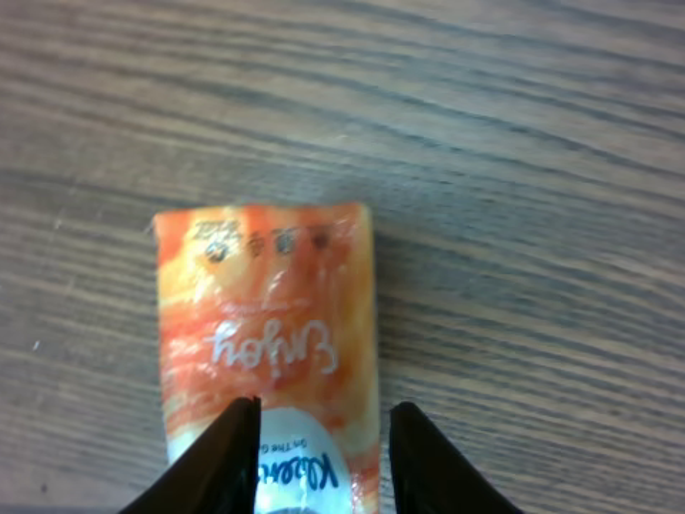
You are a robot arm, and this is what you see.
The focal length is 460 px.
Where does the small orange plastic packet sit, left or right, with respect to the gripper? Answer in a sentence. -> To bring the tool in line with the small orange plastic packet, nudge it left.
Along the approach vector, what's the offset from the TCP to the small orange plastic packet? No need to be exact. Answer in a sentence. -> In the pointing direction, the distance still to close between the jaws and the small orange plastic packet is 2 centimetres.
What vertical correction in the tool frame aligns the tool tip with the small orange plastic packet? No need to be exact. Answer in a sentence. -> The up/down move of the end effector in its own frame that lines it up with the small orange plastic packet is 3 centimetres up.
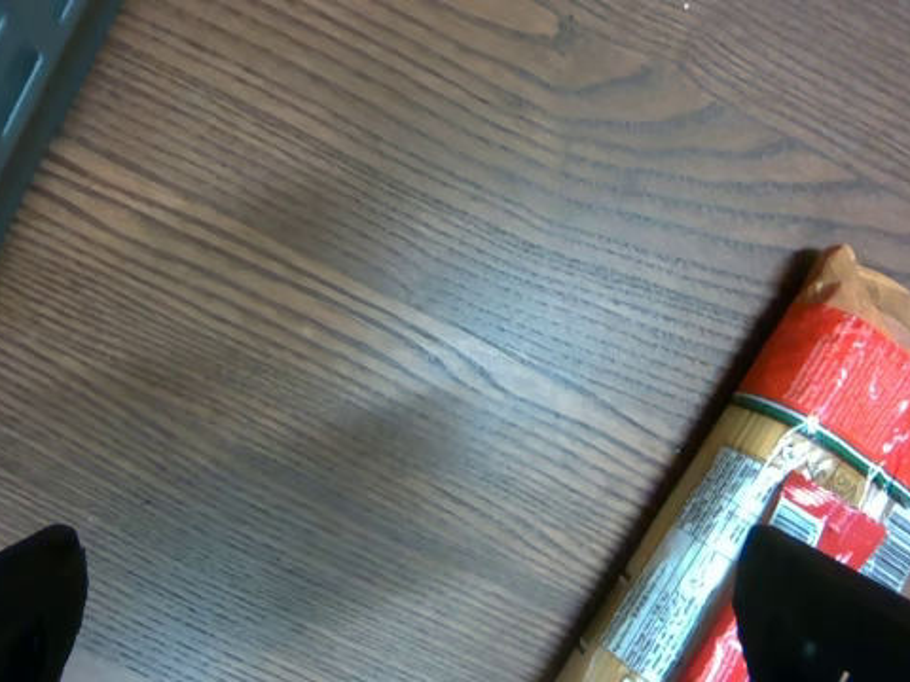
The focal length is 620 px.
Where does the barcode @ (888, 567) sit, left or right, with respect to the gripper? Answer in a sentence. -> To bring the tool in line with the barcode @ (888, 567), nudge it right.
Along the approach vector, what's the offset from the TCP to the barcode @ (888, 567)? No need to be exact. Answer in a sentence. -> In the pointing direction, the distance still to close between the jaws and the barcode @ (888, 567) is 8 centimetres.
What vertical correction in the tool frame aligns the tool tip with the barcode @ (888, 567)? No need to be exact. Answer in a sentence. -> The up/down move of the end effector in its own frame that lines it up with the barcode @ (888, 567) is 9 centimetres down.
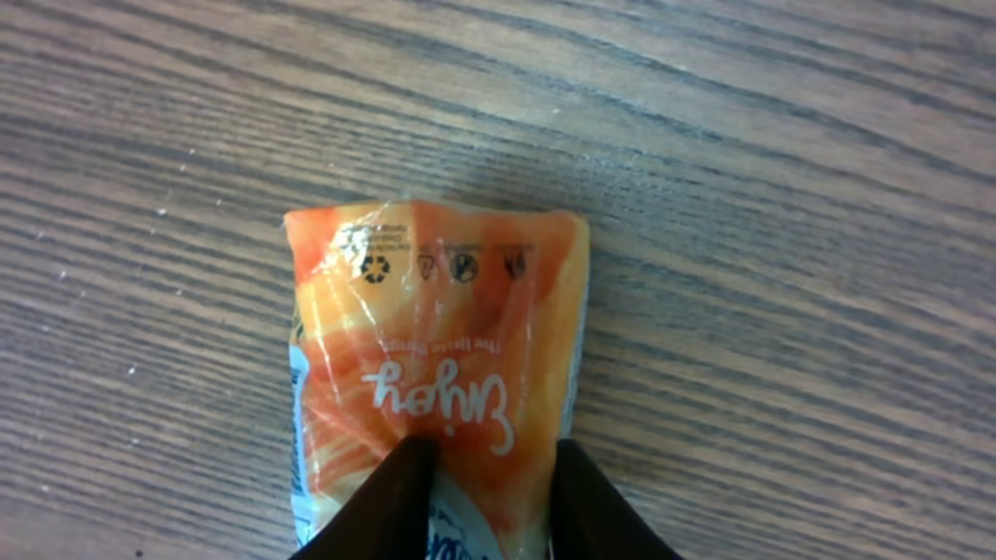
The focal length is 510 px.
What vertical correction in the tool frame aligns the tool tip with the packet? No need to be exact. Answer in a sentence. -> The up/down move of the end effector in its own frame that lines it up with the packet is 3 centimetres up.
